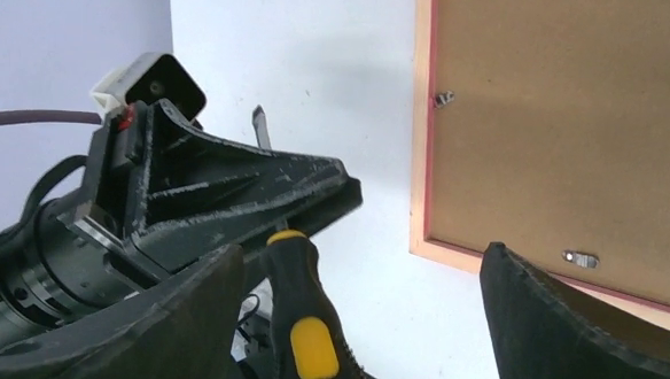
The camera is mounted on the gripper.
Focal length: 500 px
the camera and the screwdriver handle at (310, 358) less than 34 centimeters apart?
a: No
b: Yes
b
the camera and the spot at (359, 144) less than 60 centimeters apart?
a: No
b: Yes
b
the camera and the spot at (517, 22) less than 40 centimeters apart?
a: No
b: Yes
b
